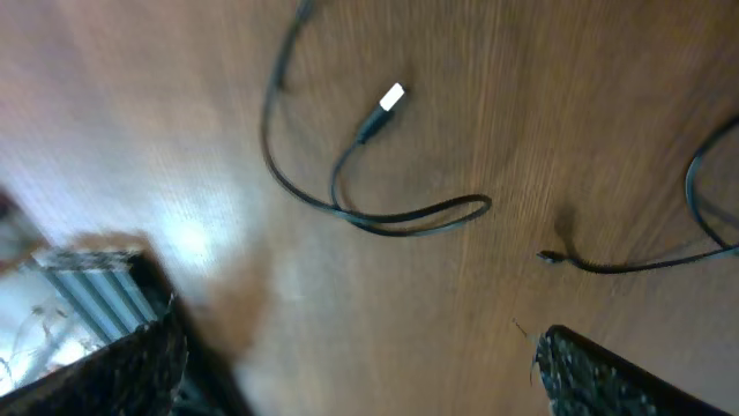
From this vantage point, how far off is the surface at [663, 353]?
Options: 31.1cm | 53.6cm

31.1cm

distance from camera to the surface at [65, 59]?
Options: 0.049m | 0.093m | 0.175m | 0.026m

0.175m

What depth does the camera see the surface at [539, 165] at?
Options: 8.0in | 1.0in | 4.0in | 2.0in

8.0in

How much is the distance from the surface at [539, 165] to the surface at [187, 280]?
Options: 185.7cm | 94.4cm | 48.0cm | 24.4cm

24.4cm

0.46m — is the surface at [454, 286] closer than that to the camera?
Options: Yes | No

Yes

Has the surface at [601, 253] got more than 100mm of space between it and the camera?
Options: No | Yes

Yes

